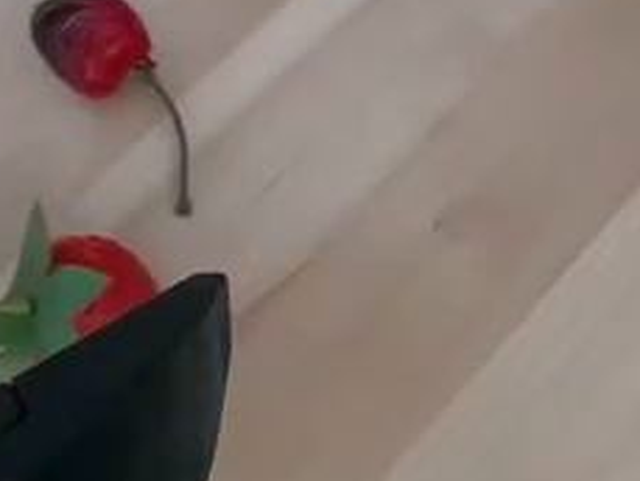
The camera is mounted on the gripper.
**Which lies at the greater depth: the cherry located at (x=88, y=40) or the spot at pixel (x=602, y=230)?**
The spot at pixel (x=602, y=230).

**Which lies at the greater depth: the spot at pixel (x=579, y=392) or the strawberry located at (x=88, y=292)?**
The spot at pixel (x=579, y=392).

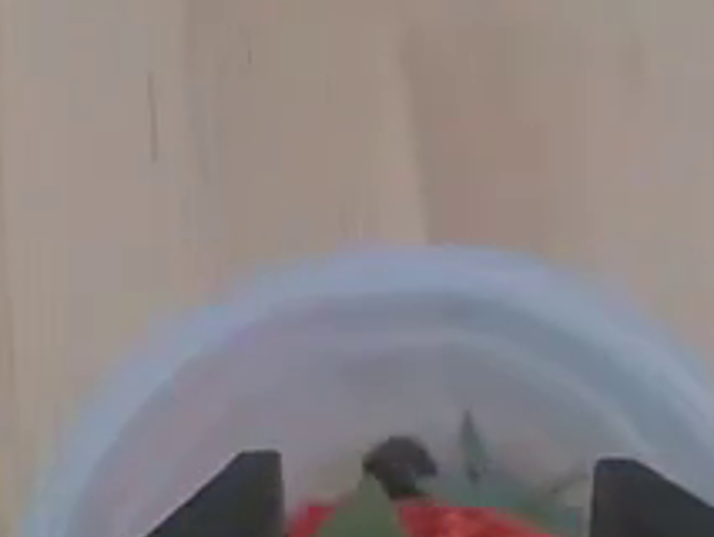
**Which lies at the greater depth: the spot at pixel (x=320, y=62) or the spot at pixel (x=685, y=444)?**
The spot at pixel (x=320, y=62).

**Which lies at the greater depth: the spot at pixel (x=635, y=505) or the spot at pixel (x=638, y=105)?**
The spot at pixel (x=638, y=105).

